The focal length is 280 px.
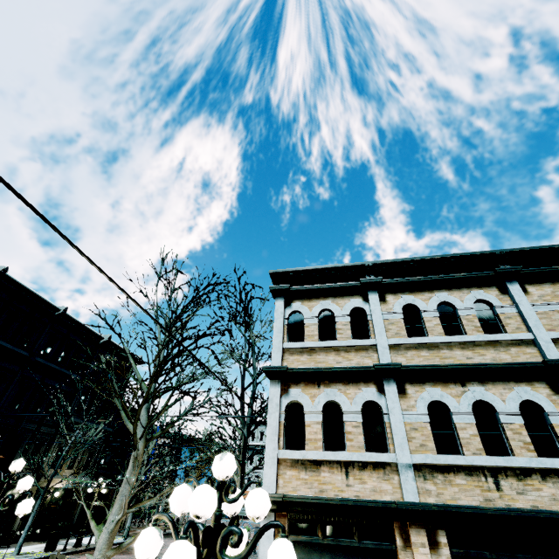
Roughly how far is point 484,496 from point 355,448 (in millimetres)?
2560

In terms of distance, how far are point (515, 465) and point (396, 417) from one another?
7.67 feet

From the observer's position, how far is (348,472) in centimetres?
634

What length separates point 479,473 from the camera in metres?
5.89

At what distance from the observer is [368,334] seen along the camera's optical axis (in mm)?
8398

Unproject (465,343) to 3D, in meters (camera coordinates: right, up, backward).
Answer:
(5.01, -1.73, -7.54)

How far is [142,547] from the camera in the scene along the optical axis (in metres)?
2.50

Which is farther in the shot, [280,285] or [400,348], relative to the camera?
[280,285]

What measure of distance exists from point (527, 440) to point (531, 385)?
1.29 m

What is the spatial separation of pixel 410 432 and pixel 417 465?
651 millimetres

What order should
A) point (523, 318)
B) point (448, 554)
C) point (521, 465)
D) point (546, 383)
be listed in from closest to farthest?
point (448, 554) → point (521, 465) → point (546, 383) → point (523, 318)

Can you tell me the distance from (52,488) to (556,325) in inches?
1222

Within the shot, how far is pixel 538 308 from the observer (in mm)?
7703

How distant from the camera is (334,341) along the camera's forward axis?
8.20 metres

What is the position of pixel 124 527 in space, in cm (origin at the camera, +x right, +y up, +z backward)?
(-1505, -2404, -2714)

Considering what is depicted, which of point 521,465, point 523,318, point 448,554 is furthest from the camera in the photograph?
point 523,318

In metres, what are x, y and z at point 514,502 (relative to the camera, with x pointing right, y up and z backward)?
(4.66, -4.42, -5.53)

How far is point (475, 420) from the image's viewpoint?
6.61 m

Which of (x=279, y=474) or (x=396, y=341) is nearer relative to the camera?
(x=279, y=474)

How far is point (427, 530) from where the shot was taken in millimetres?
5531

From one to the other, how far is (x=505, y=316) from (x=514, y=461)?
3640mm

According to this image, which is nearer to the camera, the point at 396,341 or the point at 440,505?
the point at 440,505

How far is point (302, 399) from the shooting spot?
7.47 meters
